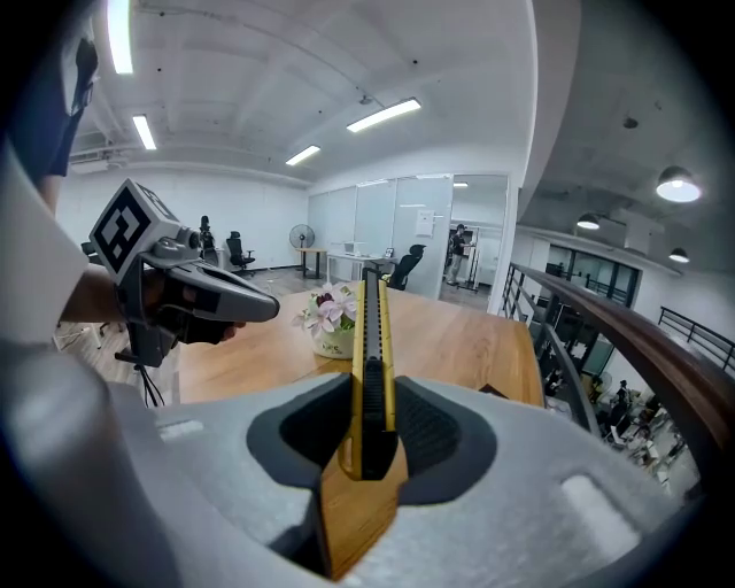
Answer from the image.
> which is deeper the surface at 334,176 or the surface at 301,339
the surface at 334,176
> How far off is the surface at 396,238 from whoever took this picture?
3.44 m
> Looking at this photo, what's the depth of the surface at 482,308?
3.23 m
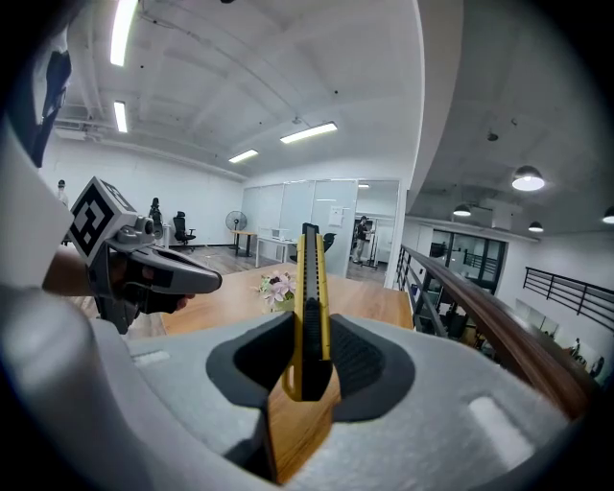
> which is deeper the surface at 408,241 or the surface at 335,157
the surface at 408,241
> How far off is the surface at 390,187 from whoever took this picture?
3.64 m
> Looking at this photo, what's the depth of the surface at 421,156?
1.41 m
